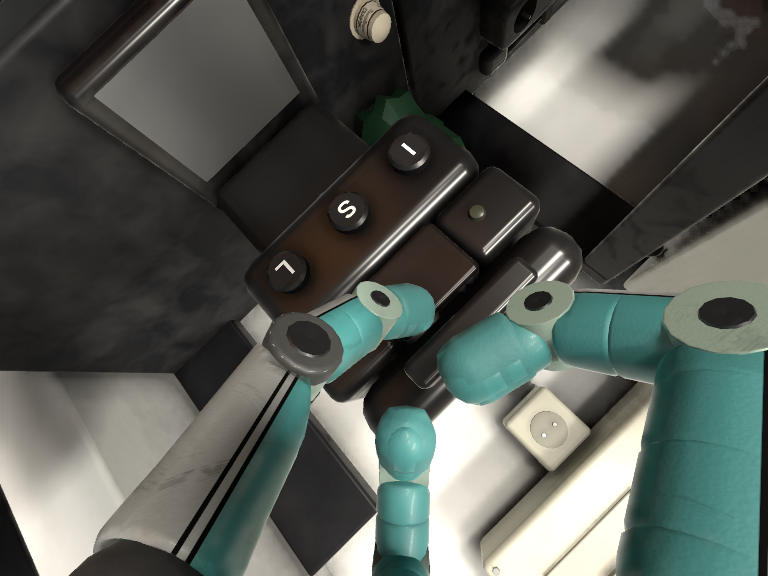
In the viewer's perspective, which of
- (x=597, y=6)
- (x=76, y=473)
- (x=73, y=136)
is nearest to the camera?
(x=73, y=136)

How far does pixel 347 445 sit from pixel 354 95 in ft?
1.467

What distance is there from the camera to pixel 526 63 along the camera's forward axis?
0.606 meters

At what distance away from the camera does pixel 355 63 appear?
37.5cm

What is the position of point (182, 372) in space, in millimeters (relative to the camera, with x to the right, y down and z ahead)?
(-291, 122, 540)

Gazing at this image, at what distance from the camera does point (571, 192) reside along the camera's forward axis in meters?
0.485

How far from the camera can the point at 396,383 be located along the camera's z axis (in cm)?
15.8

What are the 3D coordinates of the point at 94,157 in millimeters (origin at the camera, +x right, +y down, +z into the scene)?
(-208, -94, 269)

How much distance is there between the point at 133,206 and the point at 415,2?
0.331 meters

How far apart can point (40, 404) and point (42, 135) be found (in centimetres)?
29.4

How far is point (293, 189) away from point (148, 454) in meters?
0.334

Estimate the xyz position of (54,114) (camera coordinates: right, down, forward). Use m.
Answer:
(-0.208, -0.109, 0.236)

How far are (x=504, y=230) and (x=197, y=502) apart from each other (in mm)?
149

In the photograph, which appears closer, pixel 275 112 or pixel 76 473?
pixel 275 112

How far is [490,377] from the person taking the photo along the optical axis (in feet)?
0.283

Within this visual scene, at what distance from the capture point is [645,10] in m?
0.585

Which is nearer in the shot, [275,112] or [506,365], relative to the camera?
[506,365]

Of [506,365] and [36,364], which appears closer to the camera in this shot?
[506,365]

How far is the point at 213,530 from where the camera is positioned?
0.160 ft

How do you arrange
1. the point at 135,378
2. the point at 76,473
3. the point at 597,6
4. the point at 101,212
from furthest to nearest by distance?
1. the point at 597,6
2. the point at 135,378
3. the point at 76,473
4. the point at 101,212

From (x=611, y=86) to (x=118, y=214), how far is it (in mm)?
669

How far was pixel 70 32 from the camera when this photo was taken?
0.704 feet

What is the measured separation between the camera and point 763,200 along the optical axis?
241mm
